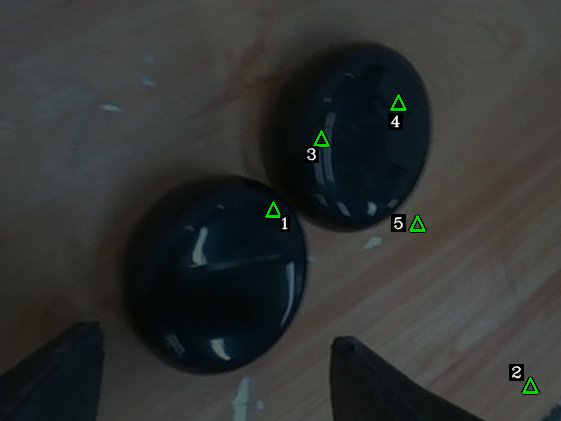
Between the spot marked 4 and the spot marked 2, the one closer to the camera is the spot marked 4.
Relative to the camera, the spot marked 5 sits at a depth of 214 mm.
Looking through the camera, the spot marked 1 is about 150 mm away.
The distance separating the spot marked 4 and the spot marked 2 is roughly 172 mm.
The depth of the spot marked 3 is 156 mm.
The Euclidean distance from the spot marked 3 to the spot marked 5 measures 71 mm.
